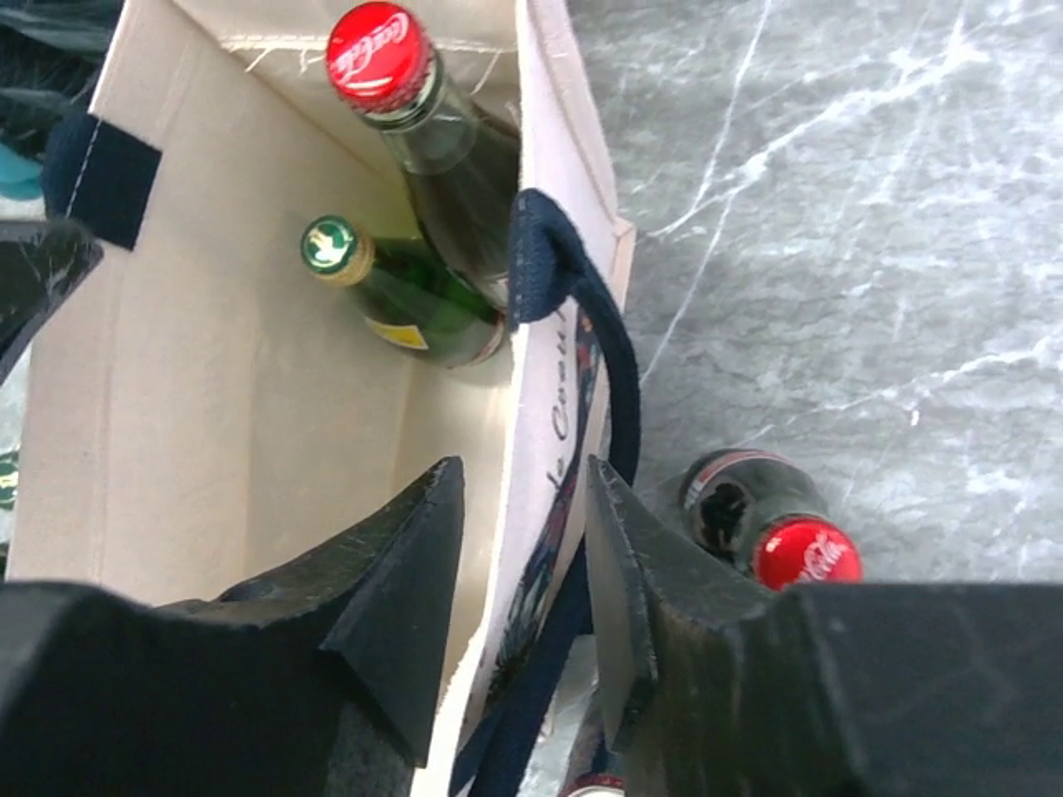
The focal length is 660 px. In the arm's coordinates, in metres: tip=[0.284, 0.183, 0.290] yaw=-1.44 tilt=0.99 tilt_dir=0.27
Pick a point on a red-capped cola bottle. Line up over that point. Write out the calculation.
Red-capped cola bottle: at (743, 485)
Going straight down, the gripper lands at: (631, 466)
Gap right in the picture ≈ 0.057 m
Gap up in the picture ≈ -0.006 m
Picture right, in the arm's axes = (cos(yaw), sin(yaw)) = (cos(-1.44), sin(-1.44)) = (0.130, -0.991)
Picture up, in the arm's axes = (-sin(yaw), cos(yaw)) = (0.991, 0.130)
Move = gap right × picture right + gap up × picture up = 0.057 × (0.130, -0.991) + (-0.006) × (0.991, 0.130) = (0.001, -0.057) m
New position = tip + move = (0.284, 0.183) + (0.001, -0.057) = (0.285, 0.126) m
Distance to move = √(0.001² + (-0.057)²) = 0.057 m
Already lined up (within 0.02 m)? 0.057 ≥ 0.02, so no
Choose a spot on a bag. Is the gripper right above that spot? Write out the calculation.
Bag: at (220, 410)
Going straight down, the gripper lands at: (631, 466)
Gap right in the picture ≈ -0.163 m
Gap up in the picture ≈ 0.025 m
Picture right, in the arm's axes = (cos(yaw), sin(yaw)) = (cos(-1.44), sin(-1.44)) = (0.130, -0.991)
Picture up, in the arm's axes = (-sin(yaw), cos(yaw)) = (0.991, 0.130)
Move = gap right × picture right + gap up × picture up = -0.163 × (0.130, -0.991) + 0.025 × (0.991, 0.130) = (0.004, 0.165) m
New position = tip + move = (0.284, 0.183) + (0.004, 0.165) = (0.288, 0.348) m
Distance to move = √(0.004² + 0.165²) = 0.165 m
Lined up (within 0.02 m)? 0.165 ≥ 0.02, so no
